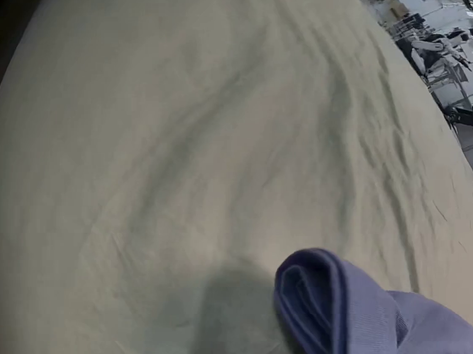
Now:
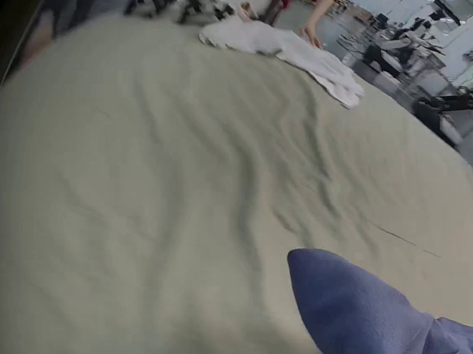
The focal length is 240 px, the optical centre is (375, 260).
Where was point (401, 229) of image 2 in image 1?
[445, 211]
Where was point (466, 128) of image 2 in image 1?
[467, 144]
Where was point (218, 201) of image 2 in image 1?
[305, 91]
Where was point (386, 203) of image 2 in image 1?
[435, 180]
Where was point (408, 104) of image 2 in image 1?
hidden
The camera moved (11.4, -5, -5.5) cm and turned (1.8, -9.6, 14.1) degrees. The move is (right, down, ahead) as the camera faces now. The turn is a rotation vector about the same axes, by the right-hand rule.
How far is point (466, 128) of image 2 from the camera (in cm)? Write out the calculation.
In image 1: (467, 144)
Lens distortion: too large to triangulate
Depth by eye ~ 331.7 cm
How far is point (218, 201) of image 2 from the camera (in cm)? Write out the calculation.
In image 1: (305, 91)
Lens distortion: too large to triangulate
Depth by eye ~ 22.2 cm
